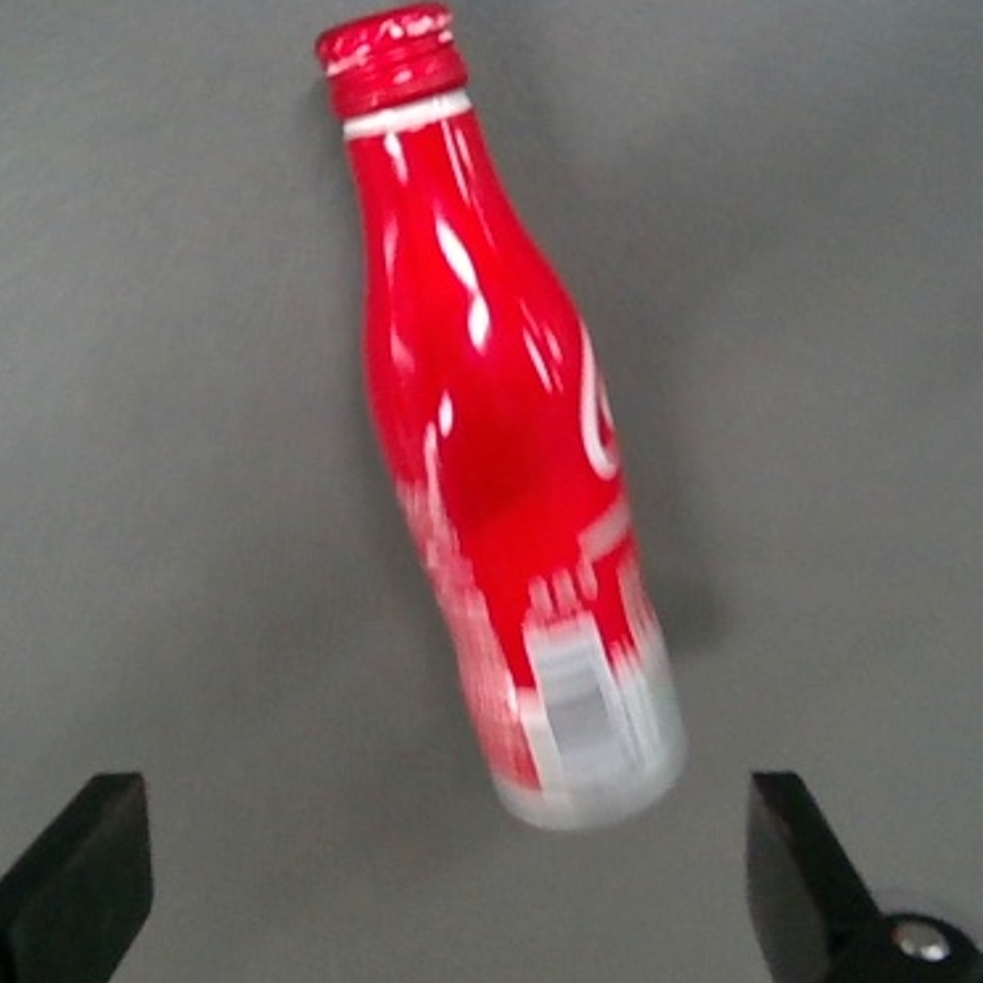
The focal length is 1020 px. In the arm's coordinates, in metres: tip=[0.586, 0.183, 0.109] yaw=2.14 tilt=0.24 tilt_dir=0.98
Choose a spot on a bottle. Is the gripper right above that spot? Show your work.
Bottle: pixel (492, 416)
Spot straight below the gripper: (423, 565)
Offset right in the picture: about 0.016 m
Offset up in the picture: about 0.037 m
Picture right, in the arm's axes = (cos(yaw), sin(yaw)) = (cos(2.14), sin(2.14)) = (-0.539, 0.842)
Picture up, in the arm's axes = (-sin(yaw), cos(yaw)) = (-0.842, -0.539)
Move = offset right * picture right + offset up * picture up = 0.016 * (-0.539, 0.842) + 0.037 * (-0.842, -0.539) = (-0.040, -0.006) m
Goal = tip + move = (0.586, 0.183) + (-0.040, -0.006) = (0.546, 0.177) m
Length of the move = sqrt((-0.040)^2 + (-0.006)^2) = 0.040 m
Lined up (within 0.02 m)? 0.040 >= 0.02, so no
